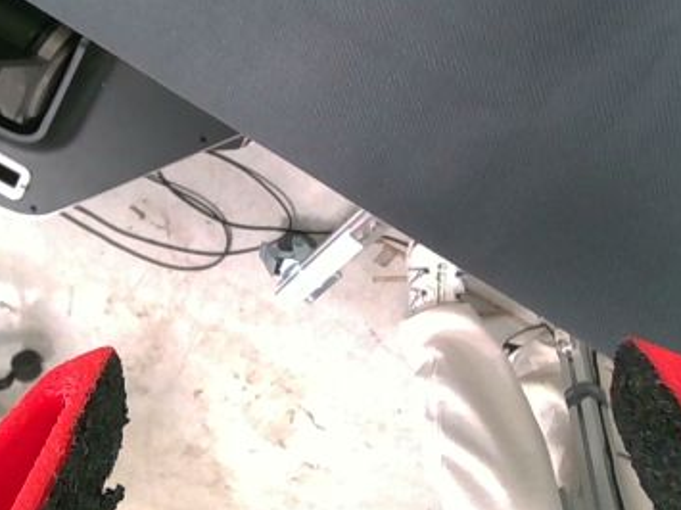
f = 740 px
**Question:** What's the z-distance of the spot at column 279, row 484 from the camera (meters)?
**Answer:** 1.889 m.

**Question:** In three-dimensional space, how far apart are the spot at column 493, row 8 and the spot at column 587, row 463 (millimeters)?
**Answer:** 939 mm.

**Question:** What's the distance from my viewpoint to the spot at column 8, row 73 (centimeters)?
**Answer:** 72.1 cm.

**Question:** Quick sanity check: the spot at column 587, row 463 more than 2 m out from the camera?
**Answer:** No.

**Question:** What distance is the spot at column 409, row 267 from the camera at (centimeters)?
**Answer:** 136.8 cm.

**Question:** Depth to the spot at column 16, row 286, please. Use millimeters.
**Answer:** 1580 mm.

